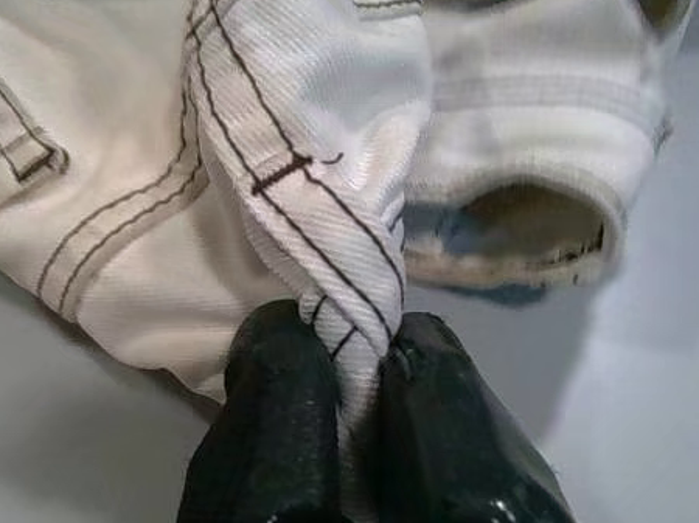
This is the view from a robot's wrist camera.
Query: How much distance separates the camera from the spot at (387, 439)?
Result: 2.8 inches
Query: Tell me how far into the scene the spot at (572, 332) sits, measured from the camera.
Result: 5.7 inches
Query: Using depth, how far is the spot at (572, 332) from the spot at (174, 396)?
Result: 3.4 inches
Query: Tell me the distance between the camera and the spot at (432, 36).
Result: 5.4 inches
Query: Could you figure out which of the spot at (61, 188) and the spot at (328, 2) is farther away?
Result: The spot at (61, 188)
